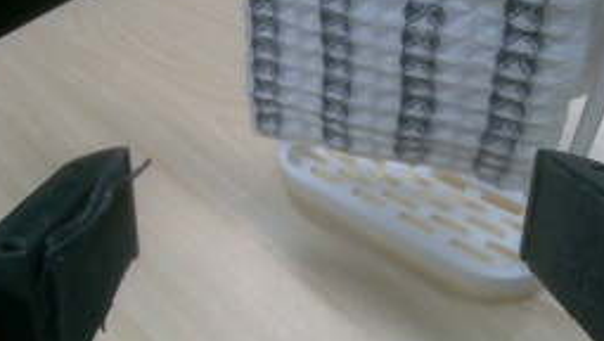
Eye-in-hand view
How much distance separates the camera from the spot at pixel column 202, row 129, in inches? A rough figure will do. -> Looks like 15 in.
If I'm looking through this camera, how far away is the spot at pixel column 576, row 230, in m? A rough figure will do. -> The spot at pixel column 576, row 230 sits about 0.09 m away.
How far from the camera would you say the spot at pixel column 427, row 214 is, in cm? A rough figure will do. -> I'd say 29 cm.
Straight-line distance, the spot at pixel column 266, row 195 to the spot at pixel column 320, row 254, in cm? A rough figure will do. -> The distance is about 6 cm.
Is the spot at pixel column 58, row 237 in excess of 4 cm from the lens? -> yes
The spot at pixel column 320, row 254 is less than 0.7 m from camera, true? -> yes
